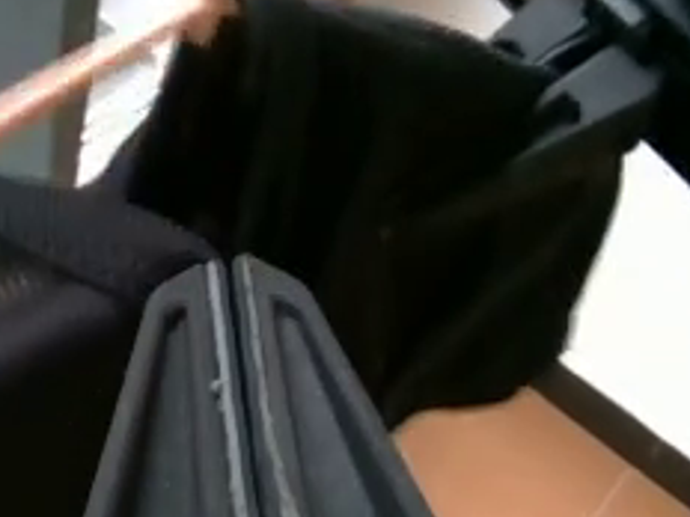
pixel (634, 509) depth = 1.61 m
pixel (578, 485) depth = 1.62 m
Euclidean distance pixel (629, 411) to pixel (634, 509) = 0.16 m
3D distance between pixel (617, 426) and pixel (670, 358) = 0.16 m
camera-to-pixel (557, 515) distance = 1.57 m
camera range to pixel (670, 358) = 1.57 m
lens-to-pixel (617, 426) distance = 1.66 m
Euclidean distance pixel (578, 485) to pixel (557, 515) = 0.08 m
